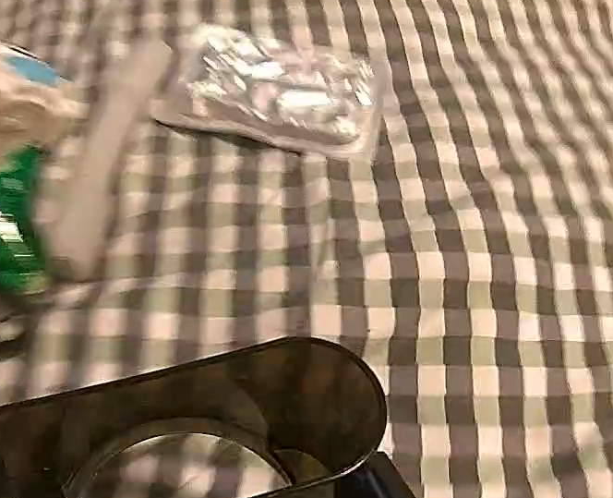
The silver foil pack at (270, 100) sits 0.238 metres from the camera.
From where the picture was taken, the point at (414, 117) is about 0.241 metres away.
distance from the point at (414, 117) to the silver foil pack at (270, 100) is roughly 0.062 metres
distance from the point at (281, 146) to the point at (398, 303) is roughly 0.085 metres
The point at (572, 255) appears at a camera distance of 0.200 metres.
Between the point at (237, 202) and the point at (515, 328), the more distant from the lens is the point at (237, 202).
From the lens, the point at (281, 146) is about 0.230 metres away.
